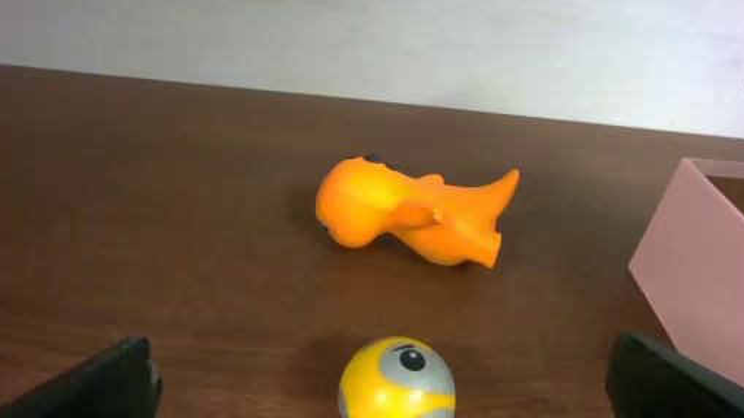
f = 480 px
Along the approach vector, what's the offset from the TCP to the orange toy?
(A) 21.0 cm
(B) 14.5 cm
(A)
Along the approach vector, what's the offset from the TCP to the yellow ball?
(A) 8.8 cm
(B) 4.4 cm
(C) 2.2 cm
(A)
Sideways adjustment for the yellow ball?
0.5 cm right
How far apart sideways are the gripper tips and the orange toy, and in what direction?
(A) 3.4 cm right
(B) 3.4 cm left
(A)
